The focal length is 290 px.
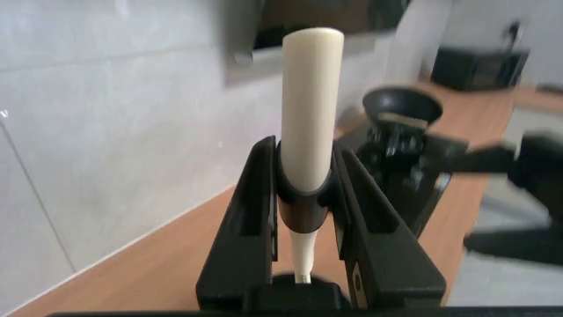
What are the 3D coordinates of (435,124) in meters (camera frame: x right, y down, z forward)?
(0.651, -0.153, 1.191)

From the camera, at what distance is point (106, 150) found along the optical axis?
53.2 centimetres

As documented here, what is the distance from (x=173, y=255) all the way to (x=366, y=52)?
3.529ft

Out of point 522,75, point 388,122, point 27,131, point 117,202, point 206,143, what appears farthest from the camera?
point 522,75

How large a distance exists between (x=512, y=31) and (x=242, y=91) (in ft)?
5.844

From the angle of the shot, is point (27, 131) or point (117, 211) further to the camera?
point (117, 211)

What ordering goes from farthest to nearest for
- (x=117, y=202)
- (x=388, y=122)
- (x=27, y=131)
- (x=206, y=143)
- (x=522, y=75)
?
1. (x=522, y=75)
2. (x=388, y=122)
3. (x=206, y=143)
4. (x=117, y=202)
5. (x=27, y=131)

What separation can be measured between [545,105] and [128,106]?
192.9 centimetres

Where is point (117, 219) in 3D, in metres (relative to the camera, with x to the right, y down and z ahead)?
(-0.346, 0.124, 0.596)

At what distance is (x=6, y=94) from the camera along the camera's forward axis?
1.308 ft

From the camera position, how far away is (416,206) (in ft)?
2.547

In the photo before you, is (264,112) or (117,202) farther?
(264,112)

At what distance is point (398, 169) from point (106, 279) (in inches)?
31.77

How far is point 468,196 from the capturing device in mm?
836

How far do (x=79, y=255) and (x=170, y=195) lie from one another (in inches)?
8.34

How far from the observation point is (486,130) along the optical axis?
46.08 inches

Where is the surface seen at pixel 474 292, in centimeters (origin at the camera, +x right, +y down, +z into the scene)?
(97.8, 66.7, 141.6)

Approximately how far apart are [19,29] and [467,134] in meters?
1.337

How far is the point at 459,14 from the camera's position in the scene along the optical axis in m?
1.744

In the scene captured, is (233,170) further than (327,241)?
Yes

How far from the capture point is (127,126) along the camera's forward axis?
0.549m

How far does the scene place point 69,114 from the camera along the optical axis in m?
0.466

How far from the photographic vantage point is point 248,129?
830mm
